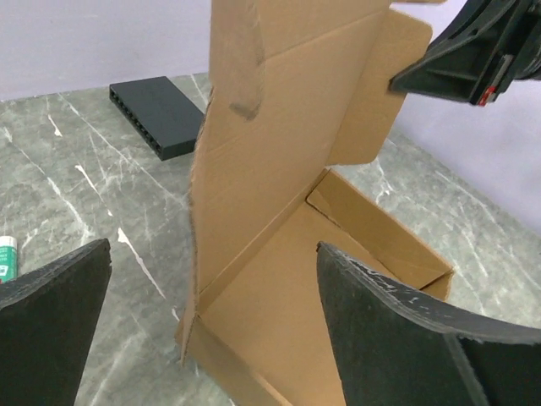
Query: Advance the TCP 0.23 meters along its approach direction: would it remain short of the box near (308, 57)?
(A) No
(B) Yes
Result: (A) No
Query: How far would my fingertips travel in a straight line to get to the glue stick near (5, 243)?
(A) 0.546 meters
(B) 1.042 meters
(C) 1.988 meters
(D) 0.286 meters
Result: (D) 0.286 meters
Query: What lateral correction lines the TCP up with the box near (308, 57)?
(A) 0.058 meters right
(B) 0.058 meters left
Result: (A) 0.058 meters right
